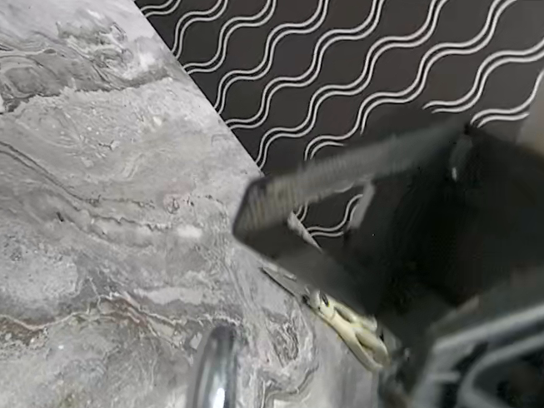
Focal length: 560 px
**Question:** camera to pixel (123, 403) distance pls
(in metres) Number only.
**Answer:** 0.311

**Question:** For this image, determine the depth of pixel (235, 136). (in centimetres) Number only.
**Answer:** 63.5

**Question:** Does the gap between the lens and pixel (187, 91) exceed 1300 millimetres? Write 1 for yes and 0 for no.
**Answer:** 0

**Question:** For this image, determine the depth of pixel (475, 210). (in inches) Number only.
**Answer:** 6.9

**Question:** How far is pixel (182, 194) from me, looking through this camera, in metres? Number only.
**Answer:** 0.480

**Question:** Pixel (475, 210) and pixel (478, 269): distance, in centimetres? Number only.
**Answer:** 1.7

